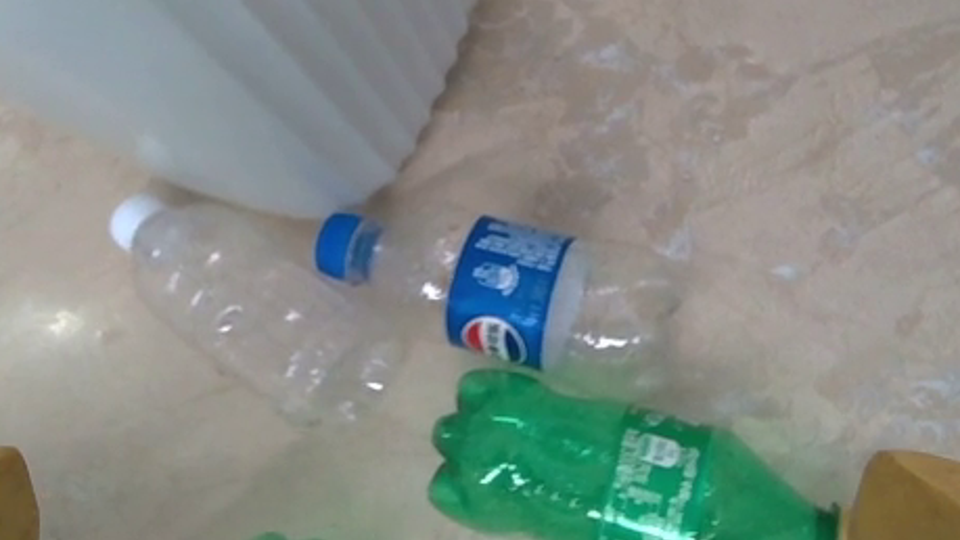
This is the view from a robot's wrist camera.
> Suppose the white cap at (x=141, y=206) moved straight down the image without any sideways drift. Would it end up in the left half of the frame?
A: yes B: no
A
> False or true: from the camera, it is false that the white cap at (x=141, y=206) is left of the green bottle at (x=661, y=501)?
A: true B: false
B
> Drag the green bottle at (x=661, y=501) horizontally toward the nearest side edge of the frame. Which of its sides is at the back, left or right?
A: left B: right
A
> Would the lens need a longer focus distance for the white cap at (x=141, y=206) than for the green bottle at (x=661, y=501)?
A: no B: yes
B
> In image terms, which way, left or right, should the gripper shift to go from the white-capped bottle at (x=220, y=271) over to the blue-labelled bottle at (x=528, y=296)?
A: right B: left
A
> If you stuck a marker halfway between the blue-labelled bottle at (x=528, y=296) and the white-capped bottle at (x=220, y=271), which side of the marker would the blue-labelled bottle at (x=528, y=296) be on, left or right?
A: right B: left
A
